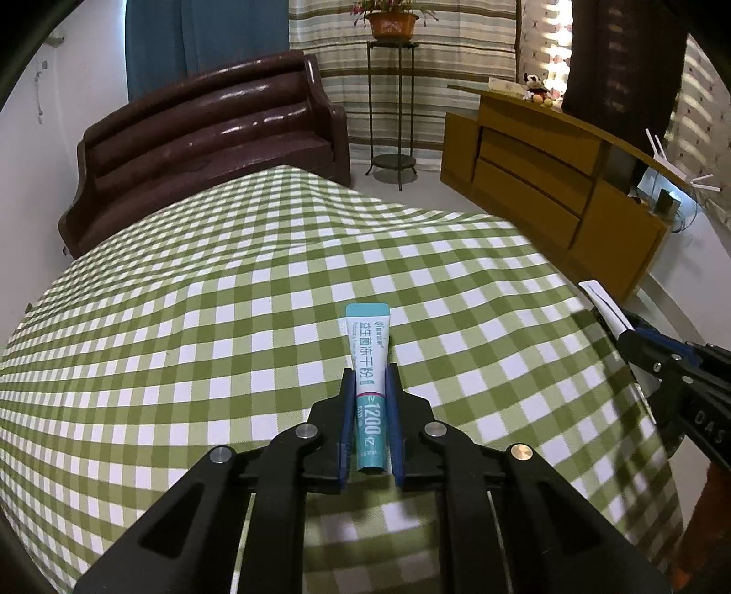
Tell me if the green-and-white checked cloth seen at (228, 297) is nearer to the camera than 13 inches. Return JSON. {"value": true}
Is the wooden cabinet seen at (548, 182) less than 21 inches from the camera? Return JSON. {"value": false}
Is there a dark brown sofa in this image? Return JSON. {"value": true}
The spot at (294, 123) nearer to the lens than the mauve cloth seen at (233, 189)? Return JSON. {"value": null}
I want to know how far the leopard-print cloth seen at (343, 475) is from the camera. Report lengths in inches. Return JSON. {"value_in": null}
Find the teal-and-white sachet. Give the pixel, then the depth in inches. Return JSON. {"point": [368, 347], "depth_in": 4.9}
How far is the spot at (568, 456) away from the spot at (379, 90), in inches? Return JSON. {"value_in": 78.3}
